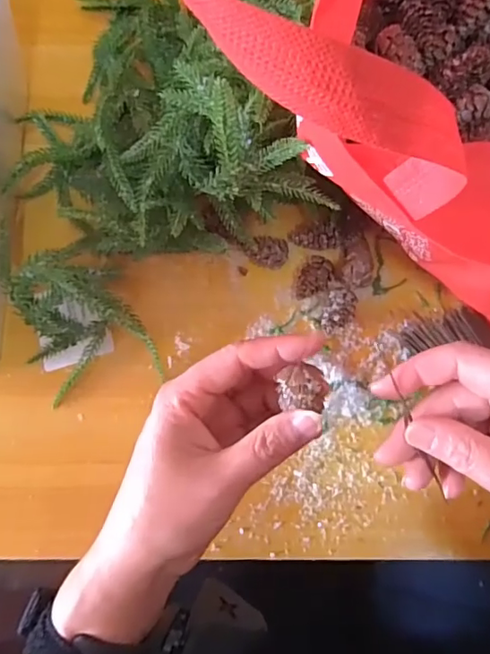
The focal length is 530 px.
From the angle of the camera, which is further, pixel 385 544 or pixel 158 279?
pixel 158 279

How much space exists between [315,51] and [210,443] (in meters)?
0.173

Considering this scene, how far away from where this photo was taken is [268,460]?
23.4cm

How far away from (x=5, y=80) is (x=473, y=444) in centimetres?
39.6

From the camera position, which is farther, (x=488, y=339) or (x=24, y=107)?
(x=24, y=107)

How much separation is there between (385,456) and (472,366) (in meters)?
0.056

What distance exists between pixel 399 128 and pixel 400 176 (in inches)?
2.68

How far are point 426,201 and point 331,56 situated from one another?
9.6 cm

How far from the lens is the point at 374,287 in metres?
0.380

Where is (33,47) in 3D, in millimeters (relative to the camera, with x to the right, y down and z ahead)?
(-178, -237, 457)

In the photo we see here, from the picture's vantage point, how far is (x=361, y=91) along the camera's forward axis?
13.7cm

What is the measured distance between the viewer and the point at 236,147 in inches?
11.71

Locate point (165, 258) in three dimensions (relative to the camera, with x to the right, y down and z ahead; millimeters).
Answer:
(-58, -51, 398)

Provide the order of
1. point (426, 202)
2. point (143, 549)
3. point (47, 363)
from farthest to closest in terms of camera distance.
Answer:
point (47, 363) → point (143, 549) → point (426, 202)

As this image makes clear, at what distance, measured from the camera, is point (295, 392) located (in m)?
0.241

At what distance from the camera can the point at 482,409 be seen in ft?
0.756

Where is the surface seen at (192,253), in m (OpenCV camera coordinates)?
(-0.039, -0.055, 0.398)

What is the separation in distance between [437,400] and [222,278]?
200mm

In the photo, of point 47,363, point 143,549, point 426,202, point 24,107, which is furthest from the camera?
point 24,107

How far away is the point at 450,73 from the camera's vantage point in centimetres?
30.8

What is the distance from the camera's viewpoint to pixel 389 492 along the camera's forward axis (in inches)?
13.66

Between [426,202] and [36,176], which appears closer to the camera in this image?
[426,202]

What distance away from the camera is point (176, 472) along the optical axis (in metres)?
0.237
